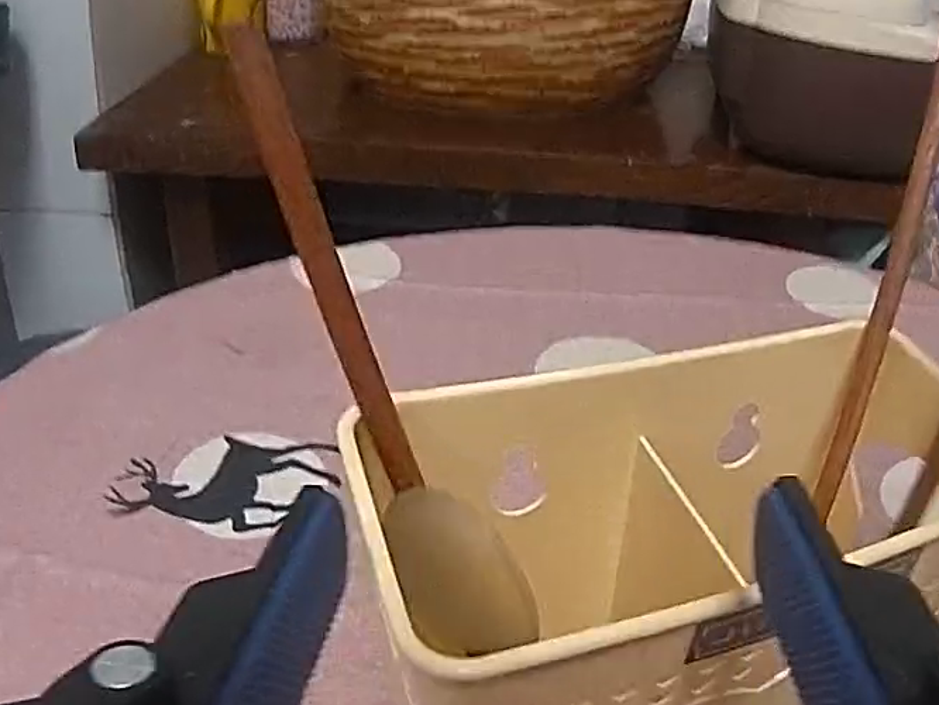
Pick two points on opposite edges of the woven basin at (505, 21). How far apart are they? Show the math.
Real size ≈ 34.9 cm
Edge pixels: (321, 17), (683, 30)
Apparent size = sqrt((683 - 321)^2 + (30 - 17)^2) = 362 px
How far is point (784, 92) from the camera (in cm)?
70.0
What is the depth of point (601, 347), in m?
0.479
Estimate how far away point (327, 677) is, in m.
0.278
